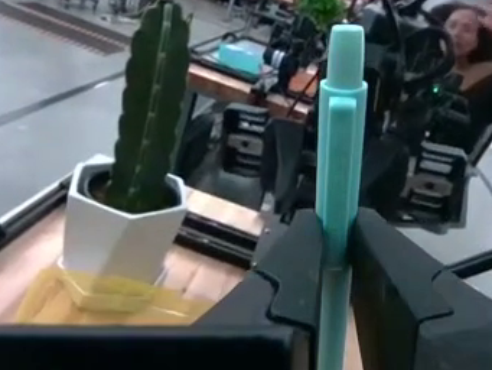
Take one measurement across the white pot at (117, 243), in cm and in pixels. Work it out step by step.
True size ~ 12.0 cm
Edges: (67, 210), (176, 233)
Size in the image = sqrt((176 - 67)**2 + (233 - 210)**2) = 111 px
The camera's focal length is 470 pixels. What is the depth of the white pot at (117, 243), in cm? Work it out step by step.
Depth = focal length * true size / size in the image = 470 * 12.0 / 111 = 50.8 cm
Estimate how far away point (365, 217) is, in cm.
9.8
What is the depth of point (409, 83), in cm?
32.9
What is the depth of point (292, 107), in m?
1.687
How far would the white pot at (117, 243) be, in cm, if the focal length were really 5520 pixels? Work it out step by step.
Depth = focal length * true size / size in the image = 5520 * 12.0 / 111 = 596.8 cm
